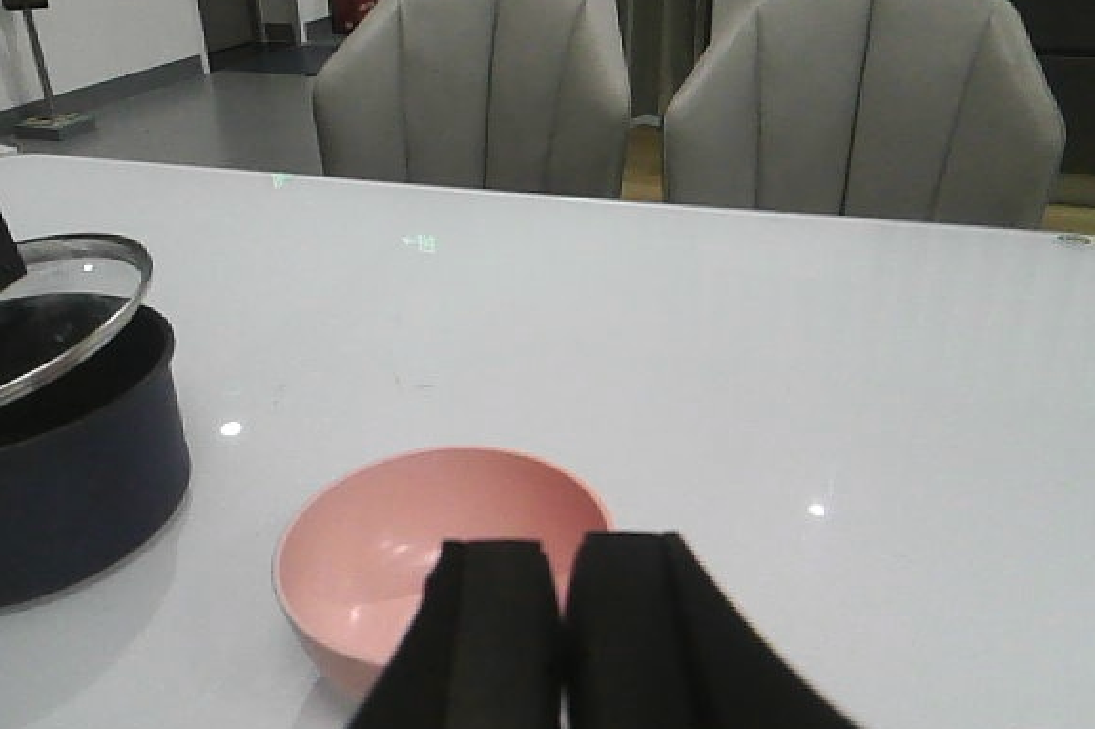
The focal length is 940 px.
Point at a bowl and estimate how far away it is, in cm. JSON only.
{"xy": [357, 554], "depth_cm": 40.4}
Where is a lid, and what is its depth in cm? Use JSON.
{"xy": [4, 344], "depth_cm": 44.7}
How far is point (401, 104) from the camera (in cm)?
136.8
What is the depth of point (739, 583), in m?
0.431
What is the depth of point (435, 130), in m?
1.383
